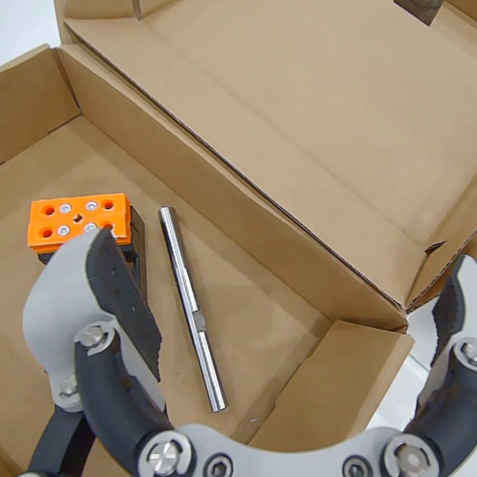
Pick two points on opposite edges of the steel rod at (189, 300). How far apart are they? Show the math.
True size: about 14.9 cm
Opposite edges: (163, 207), (220, 409)
Size in the image = sqrt((220 - 163)^2 + (409 - 207)^2) = 210 px
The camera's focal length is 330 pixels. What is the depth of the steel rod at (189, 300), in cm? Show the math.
Depth = focal length * true size / size in the image = 330 * 14.9 / 210 = 23.4 cm
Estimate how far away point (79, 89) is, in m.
0.26
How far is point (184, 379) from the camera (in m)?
0.22
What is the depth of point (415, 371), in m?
0.25
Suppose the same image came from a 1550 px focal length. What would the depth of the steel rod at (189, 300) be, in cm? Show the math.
Depth = focal length * true size / size in the image = 1550 * 14.9 / 210 = 110.0 cm
